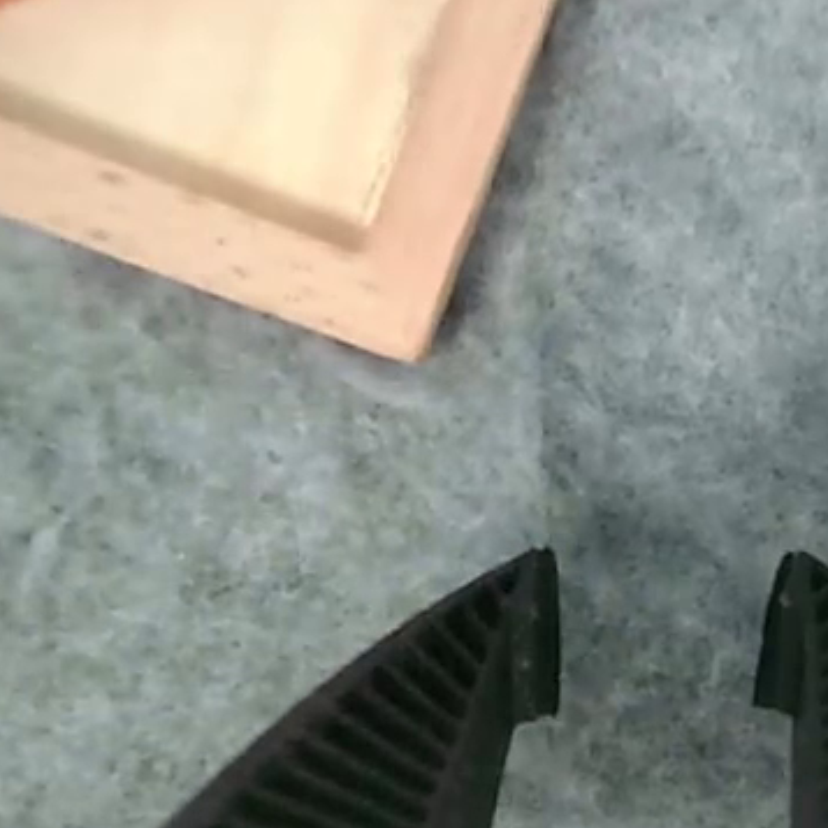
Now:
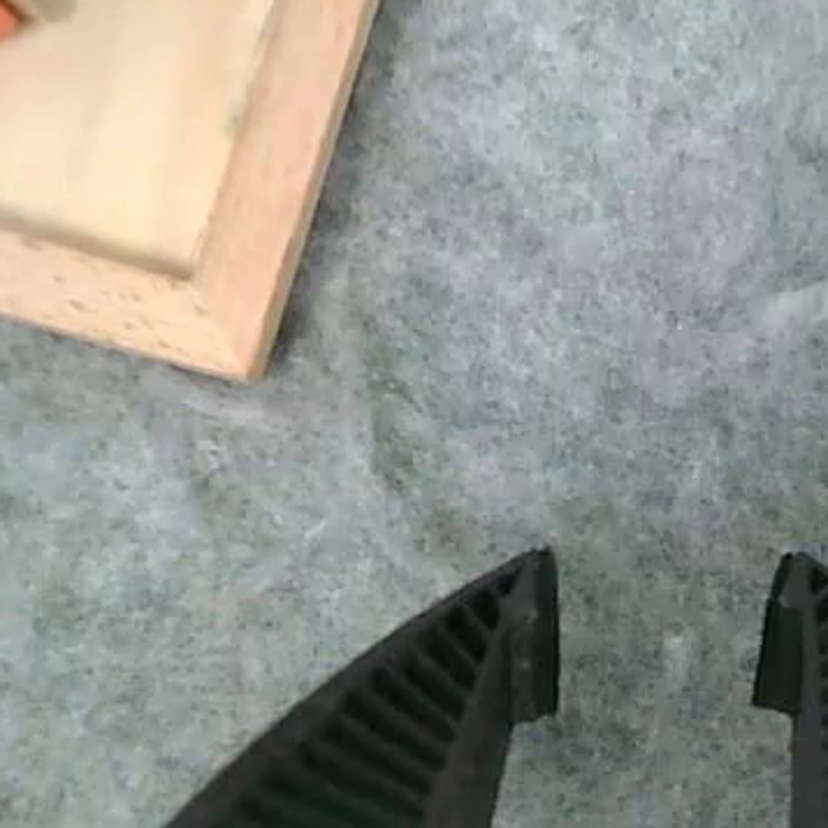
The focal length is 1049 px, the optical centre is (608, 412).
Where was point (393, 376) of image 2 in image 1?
[565, 361]
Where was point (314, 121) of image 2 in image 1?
[505, 72]
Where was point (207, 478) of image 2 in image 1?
[364, 458]
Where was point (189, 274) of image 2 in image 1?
[361, 245]
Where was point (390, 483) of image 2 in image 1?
[554, 480]
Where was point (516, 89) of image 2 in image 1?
[731, 34]
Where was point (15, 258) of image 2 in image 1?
[177, 216]
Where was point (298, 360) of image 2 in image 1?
[467, 339]
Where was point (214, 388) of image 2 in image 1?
[377, 366]
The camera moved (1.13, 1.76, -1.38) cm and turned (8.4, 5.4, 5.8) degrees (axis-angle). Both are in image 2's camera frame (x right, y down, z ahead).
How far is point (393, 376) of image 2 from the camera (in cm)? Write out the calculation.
In image 1: (565, 361)
Lens distortion: small
Corrected for the turn = (565, 361) rotated by (-8.4, -5.4, -5.8) degrees = (468, 525)
Shift in y = 525 - 376 = 149 px
Pixels from centre = 525 - 412 = 113 px
Depth = (focal length × move down - pixels from centre × move ahead) / shift = (1049 × 1.76 - 113 × (-1.38)) / 149 = (1846.24 - (-155.94)) / 149 = 2002.18 / 149 = 13.4 cm
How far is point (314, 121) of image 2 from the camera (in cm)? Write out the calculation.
In image 1: (505, 72)
Lens distortion: small
Corrected for the turn = (505, 72) rotated by (-8.4, -5.4, -5.8) degrees = (384, 248)
Shift in y = 248 - 121 = 127 px
Pixels from centre = 248 - 412 = -164 px
Depth = (focal length × move down - pixels from centre × move ahead) / shift = (1049 × 1.76 - (-164) × (-1.38)) / 127 = (1846.24 - 226.32) / 127 = 1619.92 / 127 = 12.8 cm
